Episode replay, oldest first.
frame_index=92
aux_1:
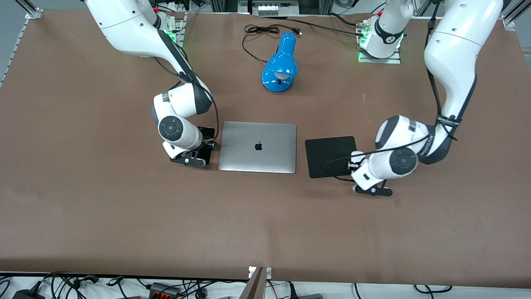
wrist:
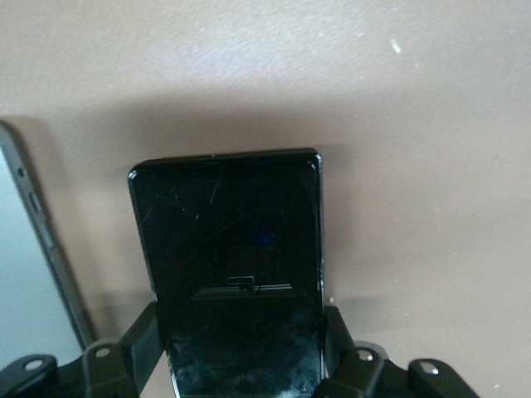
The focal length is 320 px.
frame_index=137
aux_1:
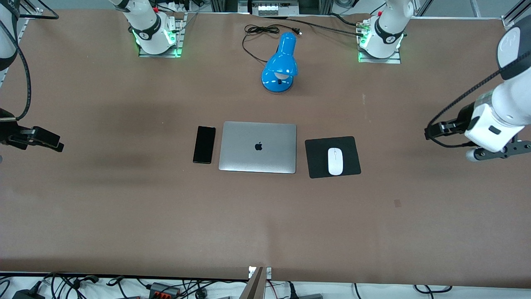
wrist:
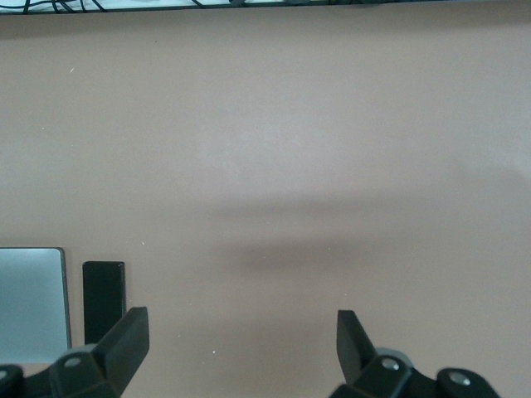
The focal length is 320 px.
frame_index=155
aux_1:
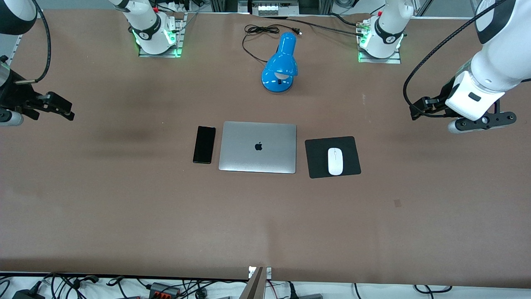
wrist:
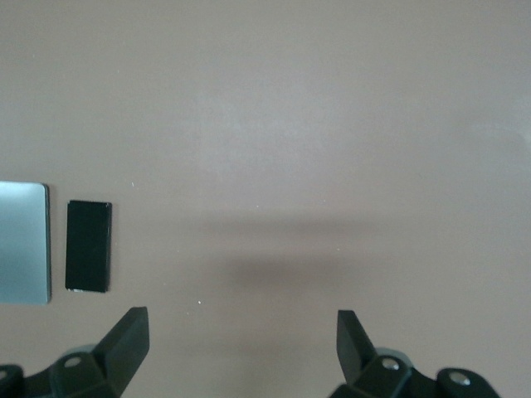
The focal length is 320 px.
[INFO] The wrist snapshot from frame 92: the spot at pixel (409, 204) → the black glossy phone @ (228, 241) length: 7.6 centimetres
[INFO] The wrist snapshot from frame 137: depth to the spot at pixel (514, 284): 55.5 centimetres
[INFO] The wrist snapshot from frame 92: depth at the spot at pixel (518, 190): 13.2 centimetres
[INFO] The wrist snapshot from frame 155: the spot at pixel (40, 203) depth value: 53.8 centimetres
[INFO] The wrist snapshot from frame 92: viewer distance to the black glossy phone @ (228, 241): 12.2 centimetres
